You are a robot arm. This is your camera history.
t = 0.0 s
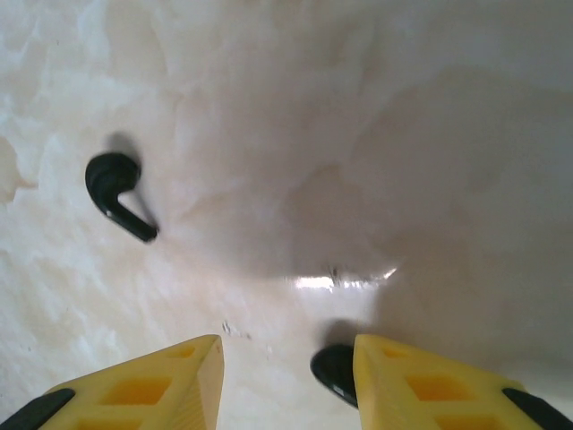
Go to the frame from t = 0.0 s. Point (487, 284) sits 8.0 cm from the camera.
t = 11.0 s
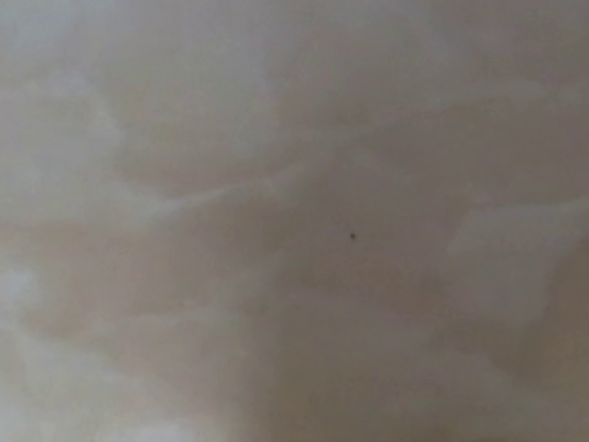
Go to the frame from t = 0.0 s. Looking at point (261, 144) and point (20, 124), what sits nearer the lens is point (261, 144).
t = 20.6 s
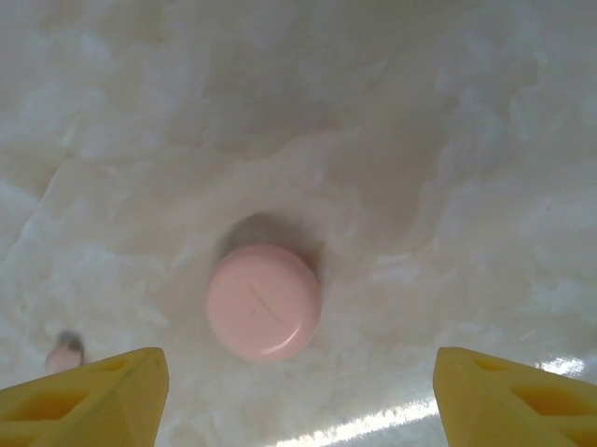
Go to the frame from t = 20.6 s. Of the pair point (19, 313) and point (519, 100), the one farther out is point (19, 313).
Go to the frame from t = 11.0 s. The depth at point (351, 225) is 9.3 cm.
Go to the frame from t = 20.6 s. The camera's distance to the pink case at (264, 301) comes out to 14.5 cm.
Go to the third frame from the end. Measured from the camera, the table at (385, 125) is 7.7 cm away.
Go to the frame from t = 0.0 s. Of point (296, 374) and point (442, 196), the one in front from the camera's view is point (442, 196).
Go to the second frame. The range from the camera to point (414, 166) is 9.0 cm.
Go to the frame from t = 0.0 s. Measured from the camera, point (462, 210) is 7.6 cm away.
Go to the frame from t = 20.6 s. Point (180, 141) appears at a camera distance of 16.6 cm.
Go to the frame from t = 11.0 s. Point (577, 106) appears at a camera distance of 8.4 cm.
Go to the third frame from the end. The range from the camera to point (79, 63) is 11.1 cm.
